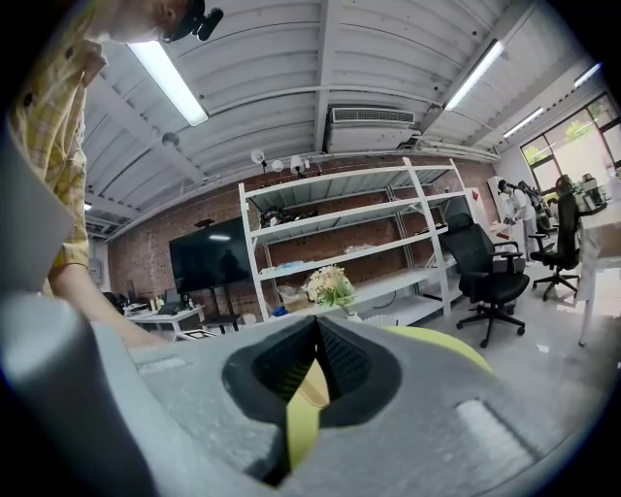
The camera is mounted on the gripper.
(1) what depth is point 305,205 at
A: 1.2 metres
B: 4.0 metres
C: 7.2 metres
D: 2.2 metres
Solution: D: 2.2 metres
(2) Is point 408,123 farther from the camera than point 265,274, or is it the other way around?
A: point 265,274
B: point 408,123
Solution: B: point 408,123
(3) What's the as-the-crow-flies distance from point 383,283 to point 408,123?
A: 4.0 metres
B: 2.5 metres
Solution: B: 2.5 metres
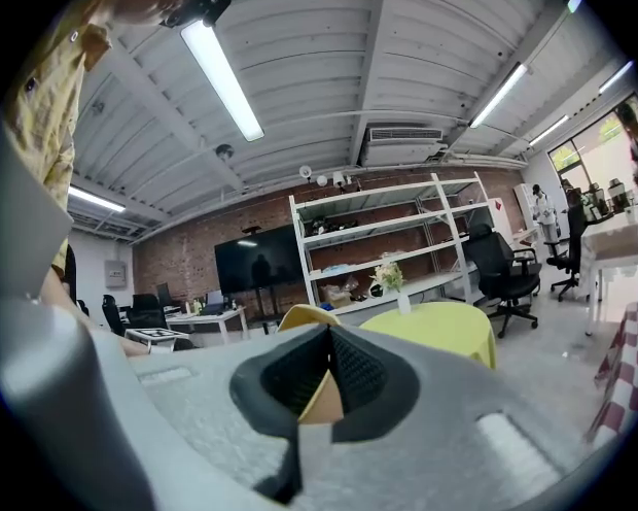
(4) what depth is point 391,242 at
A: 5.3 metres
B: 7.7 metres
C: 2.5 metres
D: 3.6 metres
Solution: C: 2.5 metres
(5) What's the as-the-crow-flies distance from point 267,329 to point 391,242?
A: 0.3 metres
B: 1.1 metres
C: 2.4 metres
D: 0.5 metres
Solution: C: 2.4 metres
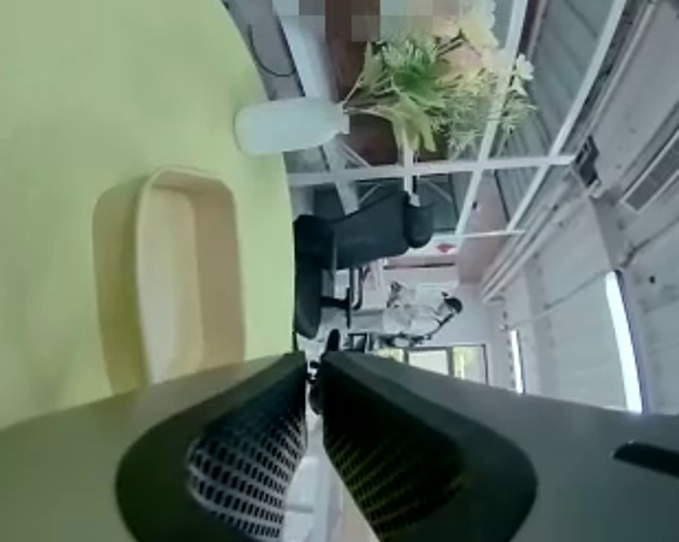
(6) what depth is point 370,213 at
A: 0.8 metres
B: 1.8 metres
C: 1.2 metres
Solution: B: 1.8 metres
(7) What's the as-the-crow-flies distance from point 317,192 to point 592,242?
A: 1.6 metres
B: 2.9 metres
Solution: B: 2.9 metres
